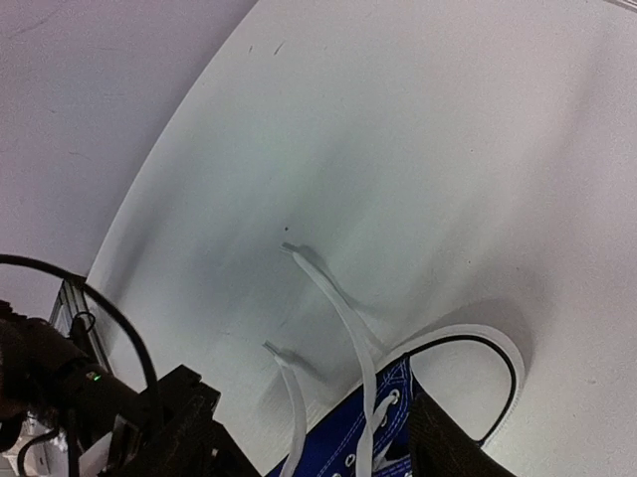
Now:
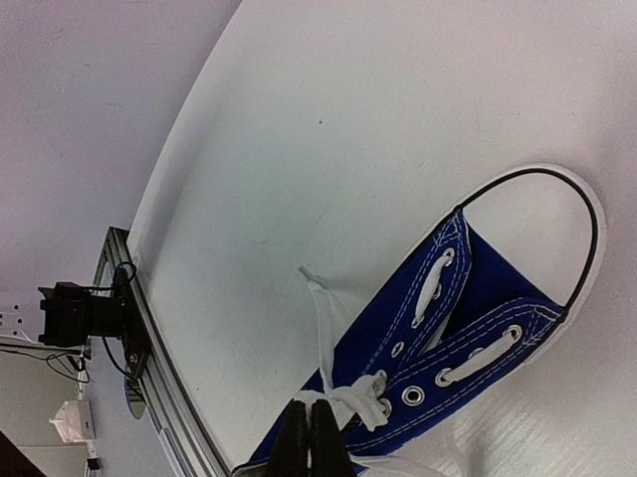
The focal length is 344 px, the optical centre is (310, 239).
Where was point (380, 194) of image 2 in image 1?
[339, 314]
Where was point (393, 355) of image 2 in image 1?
[347, 464]
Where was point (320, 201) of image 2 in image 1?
[283, 308]
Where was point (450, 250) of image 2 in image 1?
[396, 391]
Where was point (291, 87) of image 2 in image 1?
[258, 180]
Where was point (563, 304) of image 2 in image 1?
[480, 439]
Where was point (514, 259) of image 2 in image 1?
[445, 408]
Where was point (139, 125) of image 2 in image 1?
[101, 176]
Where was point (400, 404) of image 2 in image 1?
out of view
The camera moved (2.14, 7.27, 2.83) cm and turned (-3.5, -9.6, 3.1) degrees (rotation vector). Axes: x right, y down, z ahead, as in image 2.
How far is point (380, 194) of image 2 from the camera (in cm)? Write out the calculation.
Same point in image 1: (339, 314)
Lens distortion: small
With the camera's turn undone = (339, 314) rotated by (3.5, 9.6, -3.1) degrees = (401, 291)
Shift in y = 291 − 194 = 97 px
Pixels from centre = 291 − 239 = 52 px
Depth = (focal length × move down − pixels from centre × move ahead) / shift = (344 × 7.27 − 52 × 2.83) / 97 = (2500.88 − 147.16) / 97 = 2353.72 / 97 = 24.3 cm
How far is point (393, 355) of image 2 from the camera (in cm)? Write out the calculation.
Same point in image 1: (347, 464)
Lens distortion: too large to triangulate
Estimated depth ≈ 15.8 cm
